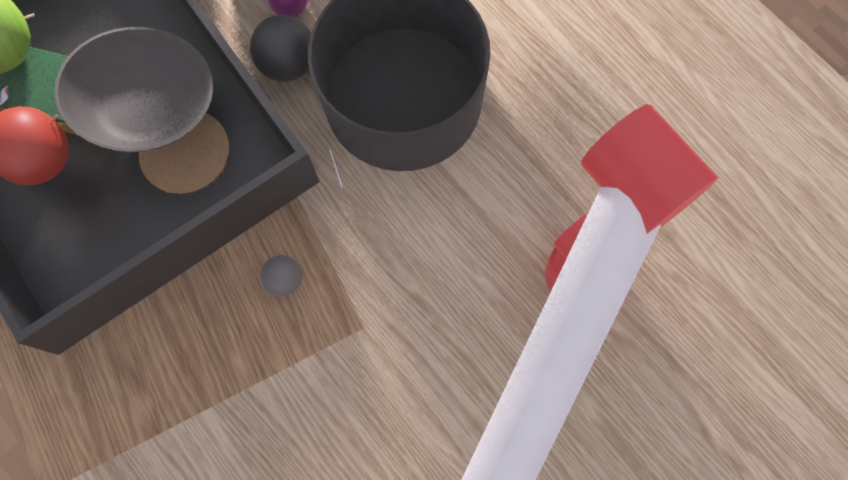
- Say the depth of the spot at x=608, y=353.
[A] 733 millimeters
[B] 437 millimeters
- A
- Could you estimate how far the ball at x=281, y=48 is from the camera?
[A] 380 millimeters
[B] 760 millimeters
[C] 190 millimeters
- B
- Depth to the coaster at x=189, y=159, please.
[A] 1951 millimeters
[B] 788 millimeters
[C] 1240 millimeters
- B
